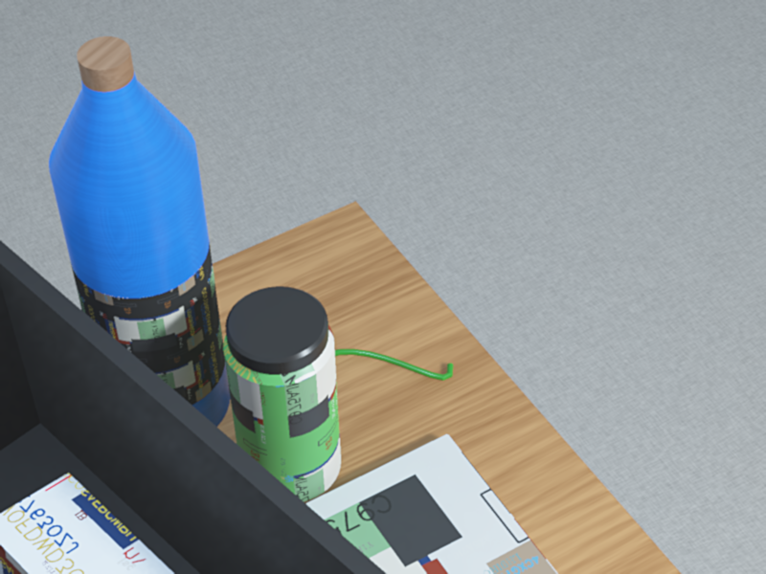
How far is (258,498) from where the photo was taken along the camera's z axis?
861 millimetres

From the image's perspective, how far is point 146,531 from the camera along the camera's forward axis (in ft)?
3.396

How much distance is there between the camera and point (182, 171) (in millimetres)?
927

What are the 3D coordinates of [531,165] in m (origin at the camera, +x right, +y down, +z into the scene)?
(0.248, -0.204, 2.634)

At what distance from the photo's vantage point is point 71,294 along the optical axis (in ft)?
8.041

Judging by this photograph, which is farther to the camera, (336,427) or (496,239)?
(496,239)

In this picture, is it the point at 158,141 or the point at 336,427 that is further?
the point at 336,427

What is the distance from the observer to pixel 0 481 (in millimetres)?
1064

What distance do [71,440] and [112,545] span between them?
0.167 metres

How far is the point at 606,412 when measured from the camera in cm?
227.6

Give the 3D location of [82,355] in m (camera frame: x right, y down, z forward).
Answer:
(-0.181, 0.041, 0.950)

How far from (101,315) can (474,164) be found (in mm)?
1694

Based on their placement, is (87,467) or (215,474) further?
(87,467)

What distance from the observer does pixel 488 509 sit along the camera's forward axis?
3.394ft

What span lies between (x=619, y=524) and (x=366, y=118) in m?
1.752

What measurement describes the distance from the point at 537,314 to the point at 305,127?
569mm

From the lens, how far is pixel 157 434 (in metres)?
0.927
